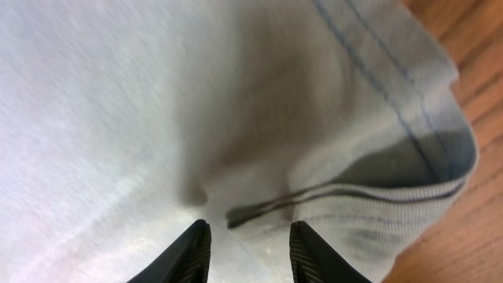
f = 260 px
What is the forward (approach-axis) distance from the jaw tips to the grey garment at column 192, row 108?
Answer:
1.5 cm
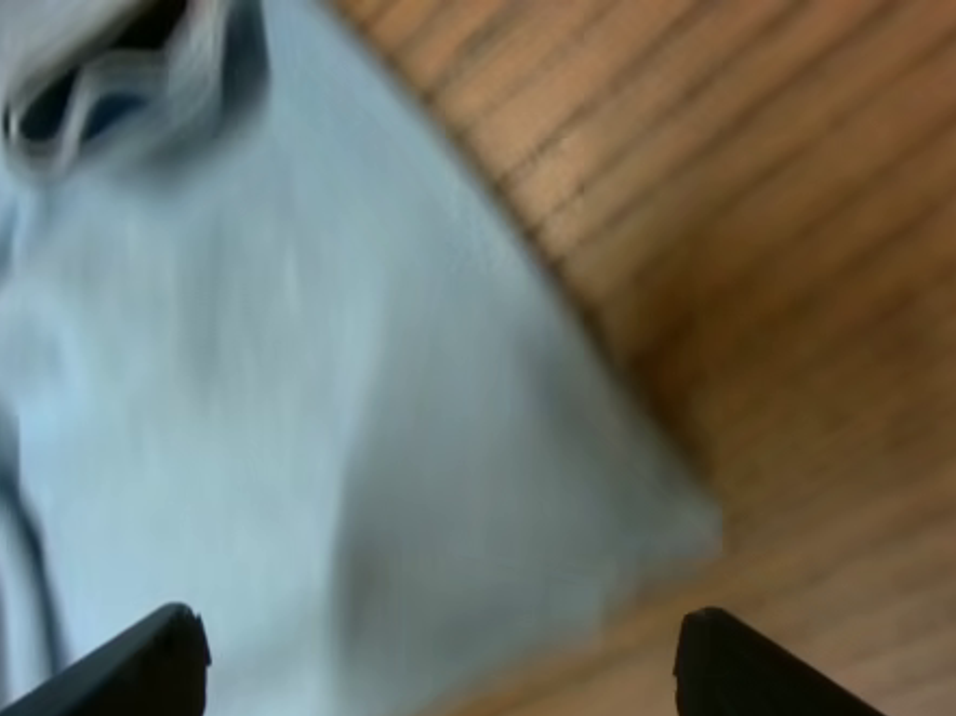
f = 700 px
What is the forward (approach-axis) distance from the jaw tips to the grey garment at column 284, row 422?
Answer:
6.4 cm
